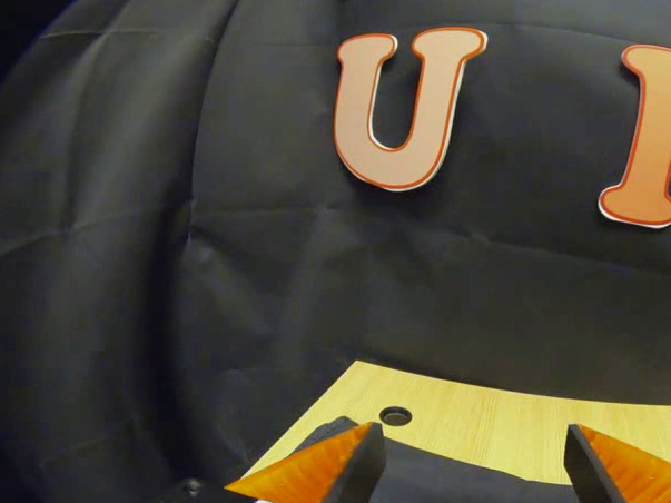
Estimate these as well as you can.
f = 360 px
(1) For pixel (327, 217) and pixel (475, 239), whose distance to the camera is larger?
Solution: pixel (327, 217)
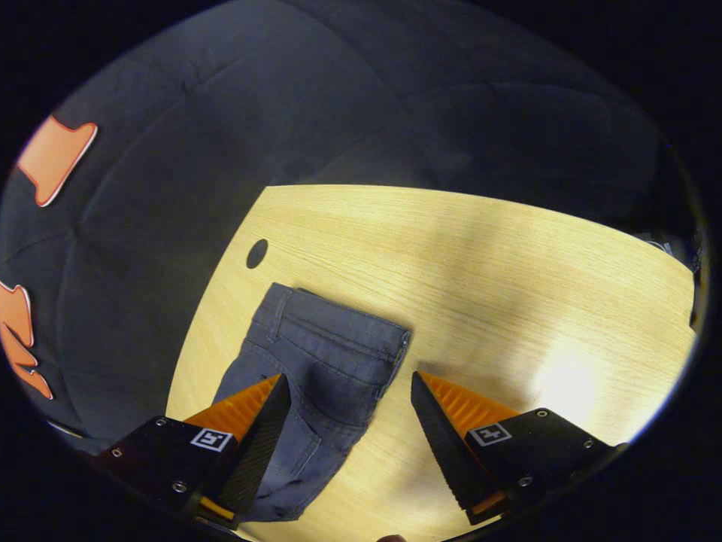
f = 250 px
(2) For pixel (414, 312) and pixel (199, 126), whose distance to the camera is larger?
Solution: pixel (199, 126)
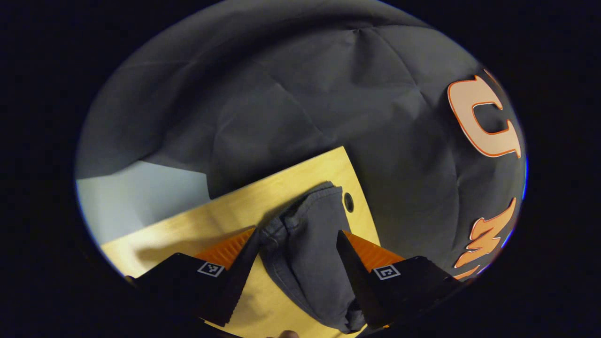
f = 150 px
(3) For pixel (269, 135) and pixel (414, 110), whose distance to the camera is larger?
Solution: pixel (269, 135)
